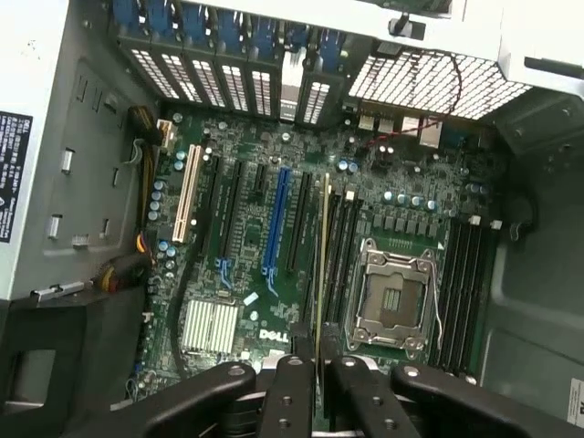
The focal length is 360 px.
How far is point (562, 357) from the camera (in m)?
0.250
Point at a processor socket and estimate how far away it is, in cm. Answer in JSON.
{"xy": [390, 309], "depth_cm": 32.9}
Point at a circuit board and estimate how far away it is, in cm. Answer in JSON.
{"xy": [398, 191], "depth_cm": 33.6}
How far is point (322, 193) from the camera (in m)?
0.333
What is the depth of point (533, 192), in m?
0.306
